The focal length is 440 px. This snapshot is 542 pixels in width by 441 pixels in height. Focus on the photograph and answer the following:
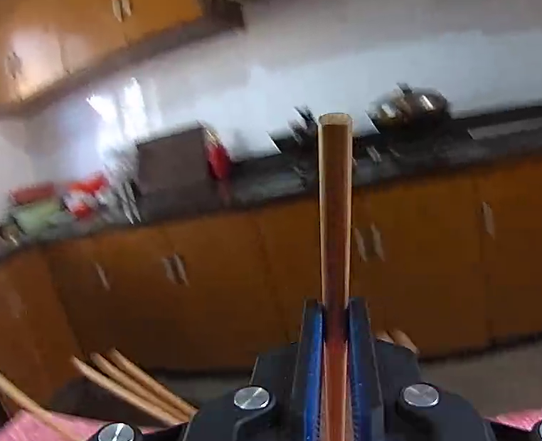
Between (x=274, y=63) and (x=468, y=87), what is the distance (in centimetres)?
91.0

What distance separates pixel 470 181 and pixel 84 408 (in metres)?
1.953

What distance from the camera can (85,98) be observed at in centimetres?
240.0

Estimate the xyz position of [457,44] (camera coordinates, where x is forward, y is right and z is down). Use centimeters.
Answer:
(172.8, 81.5, -79.0)

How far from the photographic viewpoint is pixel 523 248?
133.3cm

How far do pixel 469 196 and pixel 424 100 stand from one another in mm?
411

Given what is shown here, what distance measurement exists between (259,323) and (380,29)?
138.0cm

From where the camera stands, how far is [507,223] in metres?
1.328

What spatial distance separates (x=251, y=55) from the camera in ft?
6.645

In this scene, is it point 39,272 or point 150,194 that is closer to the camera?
point 39,272

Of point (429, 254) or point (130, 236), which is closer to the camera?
point (429, 254)

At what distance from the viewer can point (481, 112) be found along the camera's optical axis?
5.808ft

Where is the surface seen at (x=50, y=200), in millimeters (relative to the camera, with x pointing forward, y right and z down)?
(2395, -1324, -104)

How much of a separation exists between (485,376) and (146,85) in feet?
6.947

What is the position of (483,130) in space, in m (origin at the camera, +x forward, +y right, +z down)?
(1.749, 0.929, -0.398)

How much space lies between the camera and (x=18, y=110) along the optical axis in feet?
7.662

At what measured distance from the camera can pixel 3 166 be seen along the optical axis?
2.378 m

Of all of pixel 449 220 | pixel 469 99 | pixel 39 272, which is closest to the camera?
pixel 449 220

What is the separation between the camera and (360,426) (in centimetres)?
7.1

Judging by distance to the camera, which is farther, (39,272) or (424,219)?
(39,272)

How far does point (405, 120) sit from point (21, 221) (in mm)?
2174

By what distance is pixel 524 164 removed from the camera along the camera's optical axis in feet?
4.132

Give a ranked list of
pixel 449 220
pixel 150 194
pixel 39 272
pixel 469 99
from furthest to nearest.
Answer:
pixel 150 194, pixel 39 272, pixel 469 99, pixel 449 220
